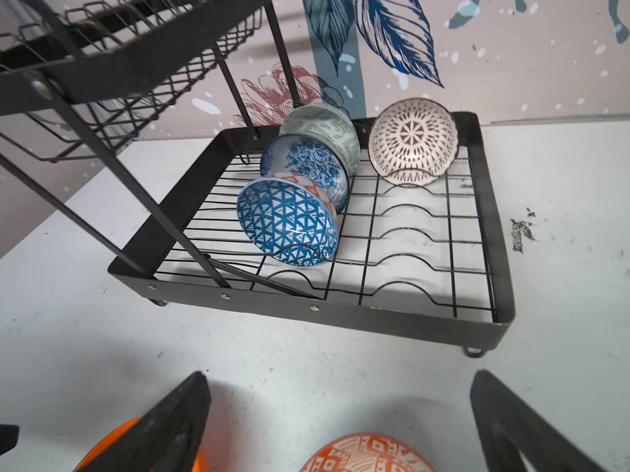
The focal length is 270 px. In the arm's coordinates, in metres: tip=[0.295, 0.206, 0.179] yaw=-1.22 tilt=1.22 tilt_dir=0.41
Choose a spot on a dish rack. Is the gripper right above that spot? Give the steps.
Dish rack: at (373, 315)
Spot straight below the gripper: (367, 435)
Gap right in the image ≈ 0.011 m
Gap up in the image ≈ 0.075 m
Image right, in the arm's axes = (cos(yaw), sin(yaw)) = (cos(-1.22), sin(-1.22)) = (0.344, -0.939)
Image up, in the arm's axes = (-sin(yaw), cos(yaw)) = (0.939, 0.344)
Move = gap right · image right + gap up · image up = 0.011 · (0.344, -0.939) + 0.075 · (0.939, 0.344) = (0.074, 0.015) m
New position = tip + move = (0.295, 0.206) + (0.074, 0.015) = (0.369, 0.221) m
Length of the move = √(0.074² + 0.015²) = 0.076 m
Lined up (within 0.02 m)? 0.076 ≥ 0.02, so no
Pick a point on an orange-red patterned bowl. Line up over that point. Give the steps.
Orange-red patterned bowl: at (367, 455)
Spot straight below the gripper: (367, 435)
Gap right in the image ≈ 0.000 m
Gap up in the image ≈ -0.009 m
Image right, in the arm's axes = (cos(yaw), sin(yaw)) = (cos(-1.22), sin(-1.22)) = (0.344, -0.939)
Image up, in the arm's axes = (-sin(yaw), cos(yaw)) = (0.939, 0.344)
Move = gap right · image right + gap up · image up = 0.000 · (0.344, -0.939) + (-0.009) · (0.939, 0.344) = (-0.008, -0.003) m
New position = tip + move = (0.295, 0.206) + (-0.008, -0.003) = (0.287, 0.203) m
Length of the move = √((-0.008)² + (-0.003)²) = 0.009 m
Lined up before the move (within 0.02 m)? 0.009 < 0.02, so yes
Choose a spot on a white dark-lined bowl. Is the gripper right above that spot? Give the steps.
White dark-lined bowl: at (412, 141)
Spot straight below the gripper: (367, 435)
Gap right in the image ≈ 0.091 m
Gap up in the image ≈ 0.324 m
Image right, in the arm's axes = (cos(yaw), sin(yaw)) = (cos(-1.22), sin(-1.22)) = (0.344, -0.939)
Image up, in the arm's axes = (-sin(yaw), cos(yaw)) = (0.939, 0.344)
Move = gap right · image right + gap up · image up = 0.091 · (0.344, -0.939) + 0.324 · (0.939, 0.344) = (0.336, 0.026) m
New position = tip + move = (0.295, 0.206) + (0.336, 0.026) = (0.631, 0.232) m
Length of the move = √(0.336² + 0.026²) = 0.337 m
Lined up (within 0.02 m)? 0.337 ≥ 0.02, so no
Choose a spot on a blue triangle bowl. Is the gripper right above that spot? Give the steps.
Blue triangle bowl: at (288, 222)
Spot straight below the gripper: (367, 435)
Gap right in the image ≈ -0.078 m
Gap up in the image ≈ 0.192 m
Image right, in the arm's axes = (cos(yaw), sin(yaw)) = (cos(-1.22), sin(-1.22)) = (0.344, -0.939)
Image up, in the arm's axes = (-sin(yaw), cos(yaw)) = (0.939, 0.344)
Move = gap right · image right + gap up · image up = -0.078 · (0.344, -0.939) + 0.192 · (0.939, 0.344) = (0.153, 0.139) m
New position = tip + move = (0.295, 0.206) + (0.153, 0.139) = (0.448, 0.345) m
Length of the move = √(0.153² + 0.139²) = 0.207 m
Lined up (within 0.02 m)? 0.207 ≥ 0.02, so no
